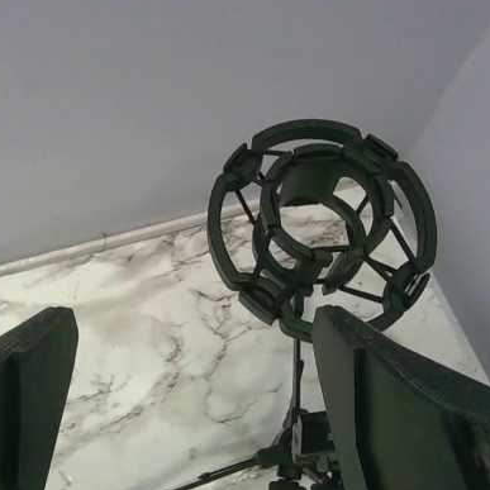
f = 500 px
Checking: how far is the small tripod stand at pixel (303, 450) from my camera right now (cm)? I'd say 16.9 cm.
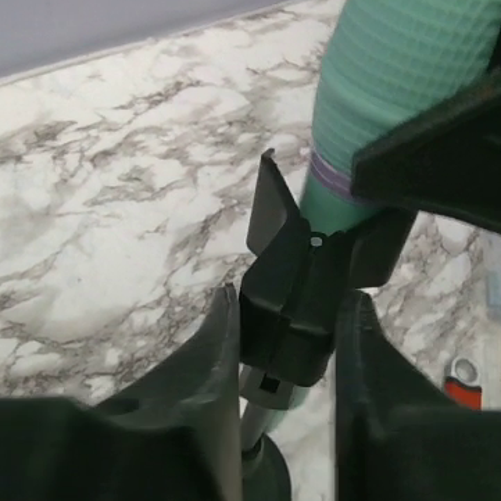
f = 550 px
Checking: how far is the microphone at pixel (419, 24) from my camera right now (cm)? I'd say 12.8 cm.
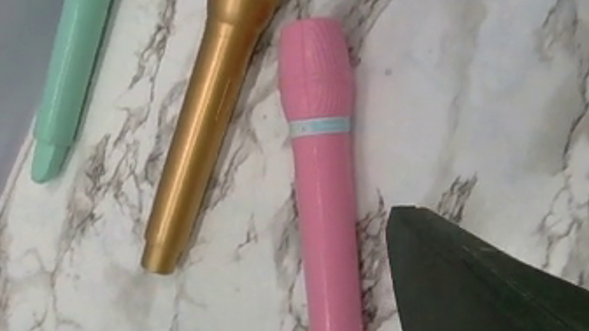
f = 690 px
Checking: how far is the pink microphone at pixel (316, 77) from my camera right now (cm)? I'd say 40.3 cm.
